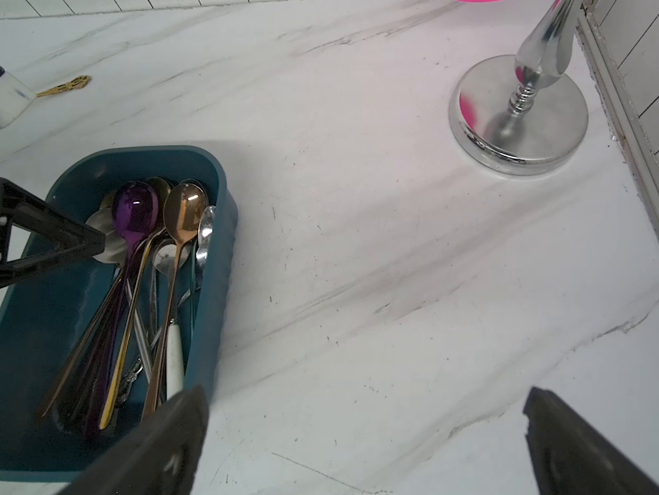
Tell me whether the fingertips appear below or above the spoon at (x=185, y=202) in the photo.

The fingertips appear below the spoon at (x=185, y=202) in the photo.

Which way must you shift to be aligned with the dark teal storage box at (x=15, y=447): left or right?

Hmm, left.

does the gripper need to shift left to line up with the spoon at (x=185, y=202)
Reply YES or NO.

YES.

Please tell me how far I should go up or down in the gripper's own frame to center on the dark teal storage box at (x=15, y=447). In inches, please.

You'd move 6.6 in down.

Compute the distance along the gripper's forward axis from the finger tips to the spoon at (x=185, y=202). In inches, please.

About 9.6 in, forward only.

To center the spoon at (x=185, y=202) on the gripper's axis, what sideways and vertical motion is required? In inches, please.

The gripper should go 7.1 in left and 2.0 in down.

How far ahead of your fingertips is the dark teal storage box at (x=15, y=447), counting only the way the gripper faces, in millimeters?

87 mm ahead.

